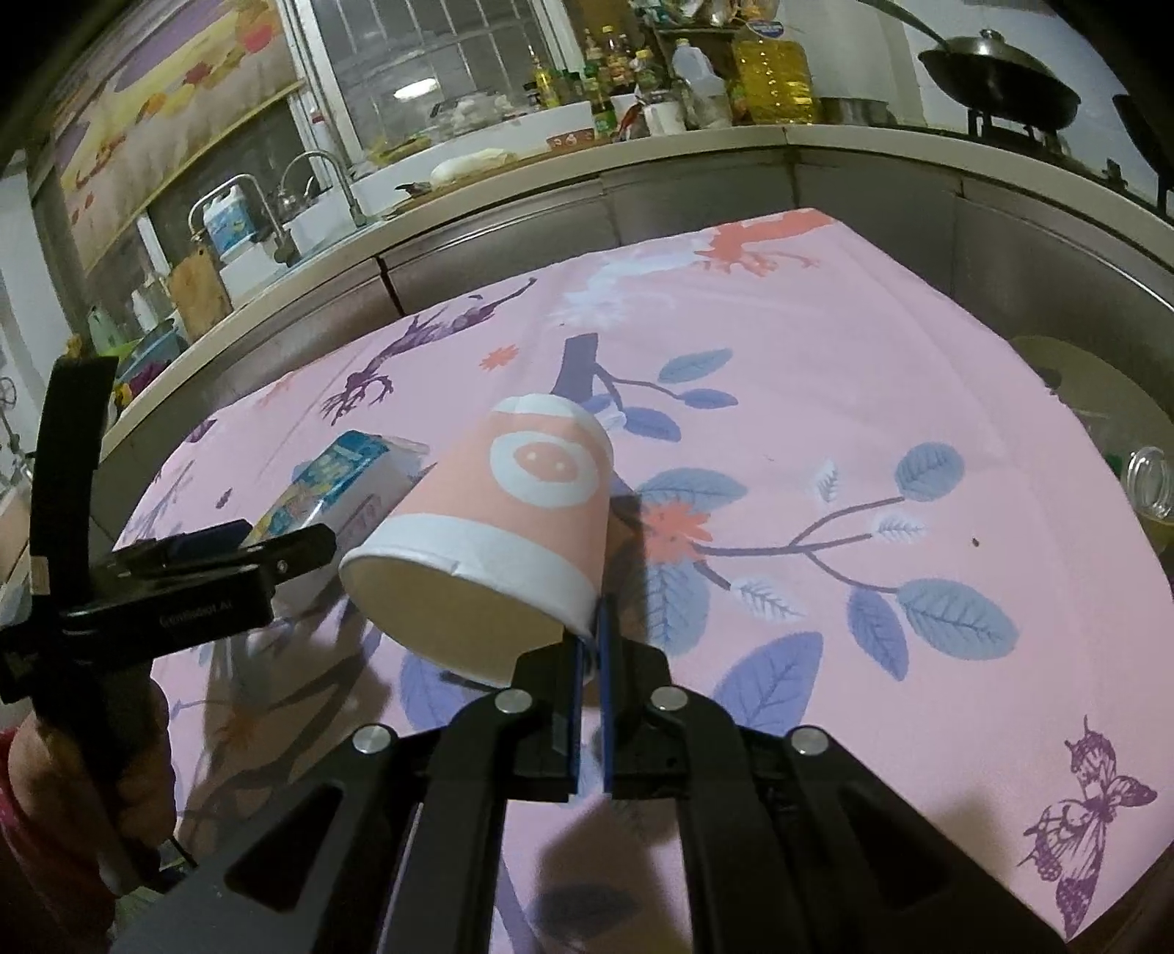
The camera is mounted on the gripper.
camera-to-paper cup distance: 10.8 cm
the paper cup len: 10.0 cm
